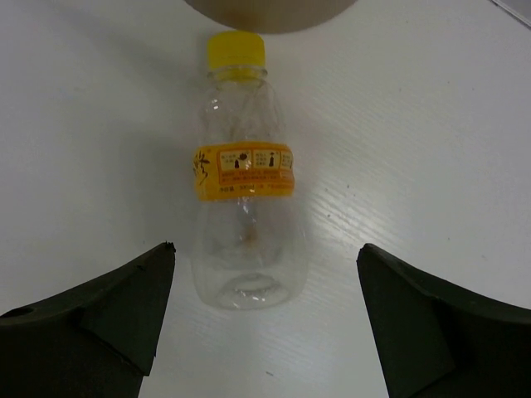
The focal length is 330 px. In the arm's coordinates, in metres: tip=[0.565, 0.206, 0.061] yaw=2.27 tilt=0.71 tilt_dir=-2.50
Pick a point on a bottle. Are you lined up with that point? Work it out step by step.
Bottle: at (250, 264)
Where the gripper would land if lowered vertically: (260, 219)
Gap right in the image ≈ -0.008 m
Gap up in the image ≈ -0.033 m
Image right, in the arm's axes = (cos(yaw), sin(yaw)) = (cos(2.27), sin(2.27)) = (-0.644, 0.765)
Image up, in the arm's axes = (-sin(yaw), cos(yaw)) = (-0.765, -0.644)
Move = gap right · image right + gap up · image up = -0.008 · (-0.644, 0.765) + (-0.033) · (-0.765, -0.644) = (0.030, 0.015) m
Target = tip + move = (0.565, 0.206) + (0.030, 0.015) = (0.595, 0.221) m
Distance to move = √(0.030² + 0.015²) = 0.034 m
Lined up (within 0.02 m)? 0.034 ≥ 0.02, so no
